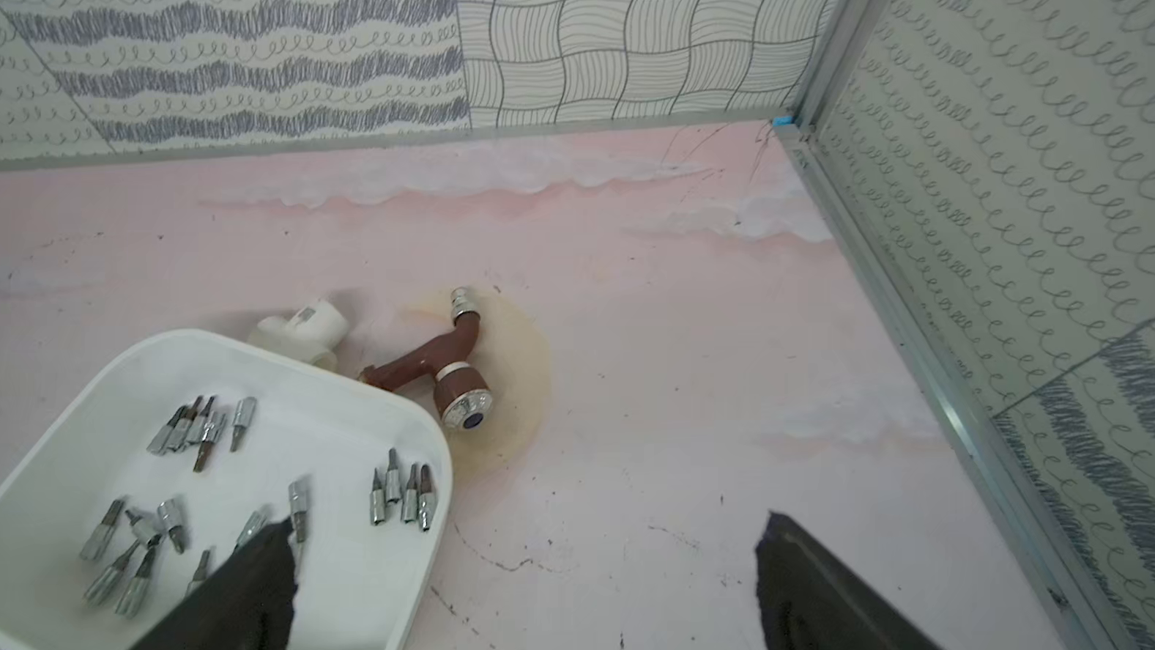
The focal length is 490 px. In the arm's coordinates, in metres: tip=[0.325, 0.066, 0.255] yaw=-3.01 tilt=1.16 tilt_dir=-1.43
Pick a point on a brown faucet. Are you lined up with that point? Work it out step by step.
Brown faucet: pixel (432, 363)
Spot straight below the gripper: (530, 648)
Offset right in the image ~ -0.070 m
Offset up in the image ~ 0.156 m
Image right, in the arm's axes = (cos(yaw), sin(yaw)) = (cos(-3.01), sin(-3.01)) = (-0.991, -0.131)
Image up, in the arm's axes = (-sin(yaw), cos(yaw)) = (0.131, -0.991)
Move = offset right * image right + offset up * image up = -0.070 * (-0.991, -0.131) + 0.156 * (0.131, -0.991) = (0.090, -0.145) m
Target = tip + move = (0.325, 0.066) + (0.090, -0.145) = (0.415, -0.079) m
Distance to move = sqrt(0.090**2 + (-0.145)**2) = 0.171 m
Lined up (within 0.02 m)? 0.171 >= 0.02, so no
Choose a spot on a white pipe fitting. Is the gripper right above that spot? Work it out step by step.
White pipe fitting: pixel (302, 325)
Spot straight below the gripper: (530, 648)
Offset right in the image ~ -0.168 m
Offset up in the image ~ 0.178 m
Image right, in the arm's axes = (cos(yaw), sin(yaw)) = (cos(-3.01), sin(-3.01)) = (-0.991, -0.131)
Image up, in the arm's axes = (-sin(yaw), cos(yaw)) = (0.131, -0.991)
Move = offset right * image right + offset up * image up = -0.168 * (-0.991, -0.131) + 0.178 * (0.131, -0.991) = (0.190, -0.154) m
Target = tip + move = (0.325, 0.066) + (0.190, -0.154) = (0.515, -0.088) m
Distance to move = sqrt(0.190**2 + (-0.154)**2) = 0.245 m
Lined up (within 0.02 m)? 0.245 >= 0.02, so no
